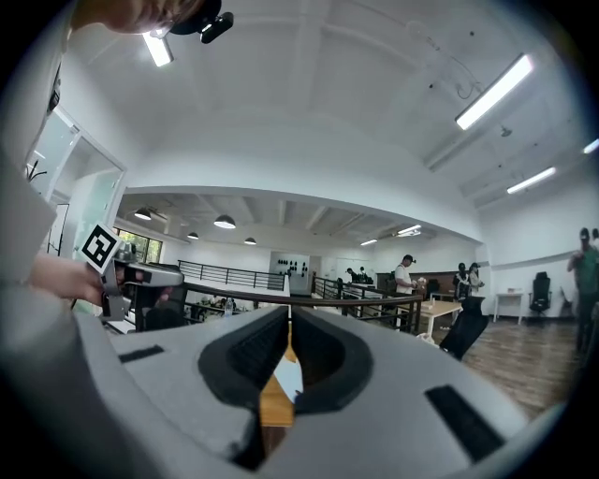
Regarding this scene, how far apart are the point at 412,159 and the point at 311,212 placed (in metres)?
4.06

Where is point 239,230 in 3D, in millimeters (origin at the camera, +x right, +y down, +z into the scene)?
(-2760, -448, 7238)

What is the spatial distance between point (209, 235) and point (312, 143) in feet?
23.14

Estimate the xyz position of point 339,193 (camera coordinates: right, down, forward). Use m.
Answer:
(0.602, -0.576, 1.673)

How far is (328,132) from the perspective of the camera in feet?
6.13

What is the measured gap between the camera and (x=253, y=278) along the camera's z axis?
7.13 meters

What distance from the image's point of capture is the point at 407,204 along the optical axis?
179.6 centimetres

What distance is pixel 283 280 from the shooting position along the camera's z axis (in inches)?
285.96

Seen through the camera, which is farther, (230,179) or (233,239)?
(233,239)

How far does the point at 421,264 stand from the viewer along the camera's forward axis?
444.6cm

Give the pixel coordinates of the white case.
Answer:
[288,379]

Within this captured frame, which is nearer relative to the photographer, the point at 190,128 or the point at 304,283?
the point at 190,128

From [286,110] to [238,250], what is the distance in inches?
263.01

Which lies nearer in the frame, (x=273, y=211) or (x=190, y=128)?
(x=190, y=128)

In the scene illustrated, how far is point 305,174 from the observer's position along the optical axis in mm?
1671

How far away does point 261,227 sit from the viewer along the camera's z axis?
7.43m

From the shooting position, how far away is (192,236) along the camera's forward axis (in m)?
5.89

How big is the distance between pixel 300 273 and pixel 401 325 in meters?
6.63
